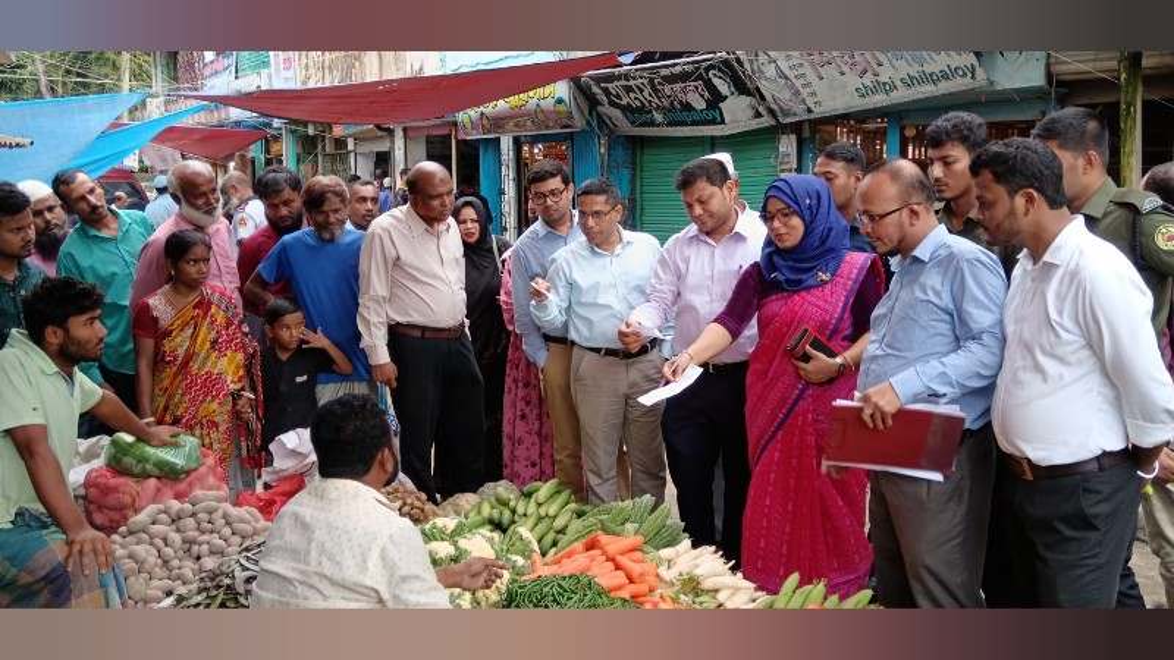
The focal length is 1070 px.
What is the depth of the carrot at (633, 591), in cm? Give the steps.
Edge pixels: (611, 594), (649, 588)
True size: about 14.4 cm
Size in pixels = sqrt((649 - 611)^2 + (594 - 588)^2) = 38 px
Depth = focal length * true size / size in pixels = 1070 * 14.4 / 38 = 405.5 cm
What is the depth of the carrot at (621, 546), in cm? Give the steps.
Edge pixels: (603, 547), (643, 543)
True size: about 16.1 cm
Size in pixels = sqrt((643 - 603)^2 + (547 - 543)^2) = 40 px
Depth = focal length * true size / size in pixels = 1070 * 16.1 / 40 = 430.7 cm
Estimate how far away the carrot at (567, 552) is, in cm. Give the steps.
Edge pixels: (544, 560), (585, 540)
True size: about 18.9 cm
Size in pixels = sqrt((585 - 544)^2 + (560 - 540)^2) = 46 px
Depth = focal length * true size / size in pixels = 1070 * 18.9 / 46 = 439.6 cm
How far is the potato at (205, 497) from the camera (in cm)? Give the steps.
Edge pixels: (187, 499), (228, 495)
True size: about 17.6 cm
Size in pixels = sqrt((228 - 187)^2 + (499 - 495)^2) = 41 px
Depth = focal length * true size / size in pixels = 1070 * 17.6 / 41 = 459.3 cm
